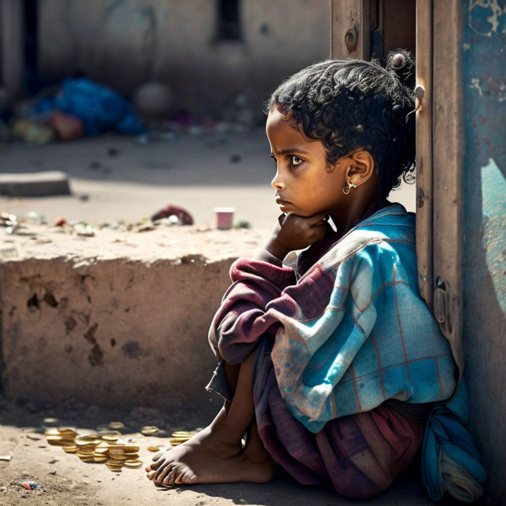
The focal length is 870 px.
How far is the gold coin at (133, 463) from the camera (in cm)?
308.0
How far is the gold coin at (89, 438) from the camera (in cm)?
340.2
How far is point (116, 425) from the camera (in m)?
3.63
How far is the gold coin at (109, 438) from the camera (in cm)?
337.9
